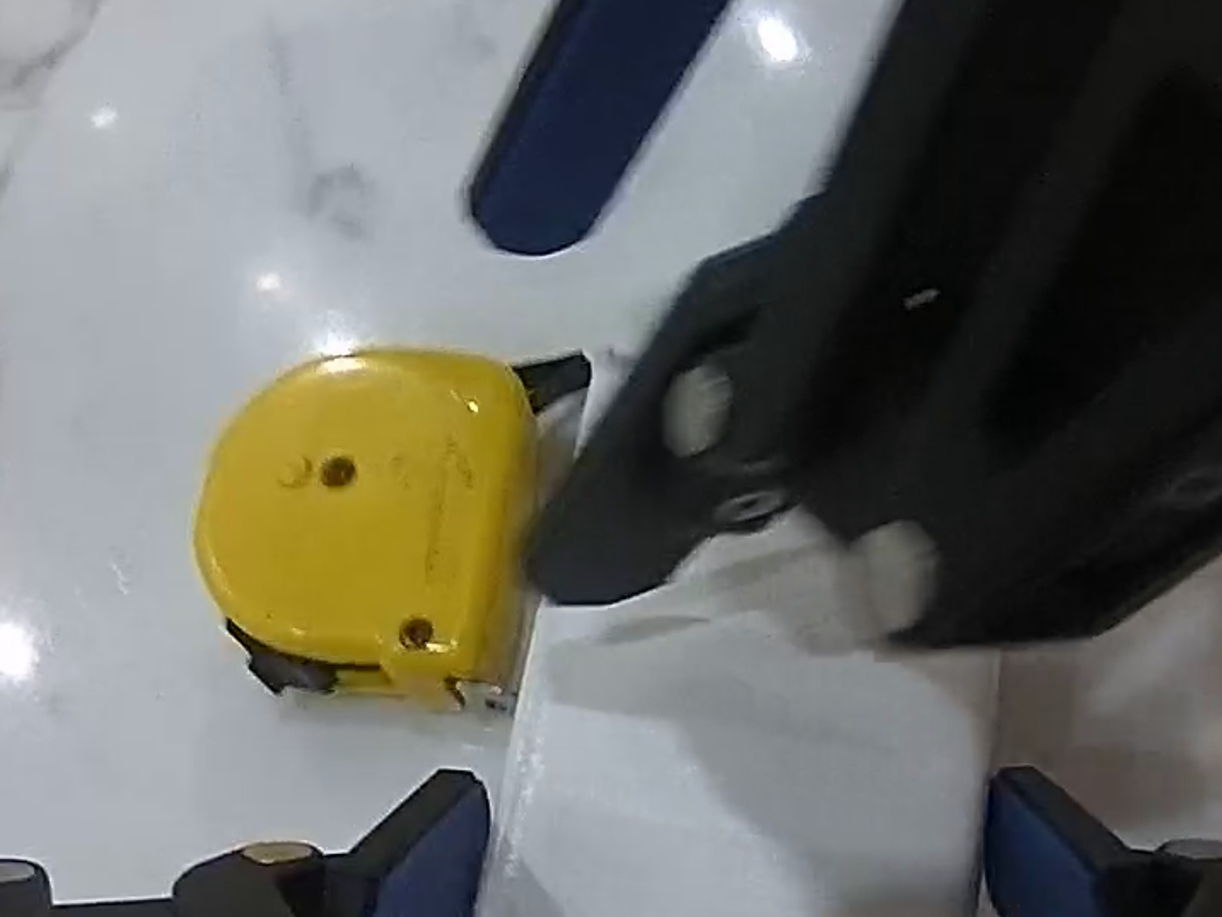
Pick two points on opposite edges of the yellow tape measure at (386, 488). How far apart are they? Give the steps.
True size ≈ 6.1 cm
Opposite edges: (366, 696), (400, 347)
Apparent size = √((400 - 366)² + (696 - 347)²) = 351 px
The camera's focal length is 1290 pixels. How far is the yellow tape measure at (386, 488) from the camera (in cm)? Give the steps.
Depth = focal length · true size / apparent size = 1290 · 6.1 / 351 = 22.4 cm
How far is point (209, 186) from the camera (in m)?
0.274
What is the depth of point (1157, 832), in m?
0.204
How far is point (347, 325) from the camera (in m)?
0.254
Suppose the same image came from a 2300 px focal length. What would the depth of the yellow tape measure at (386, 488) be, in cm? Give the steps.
Depth = focal length · true size / apparent size = 2300 · 6.1 / 351 = 40.0 cm
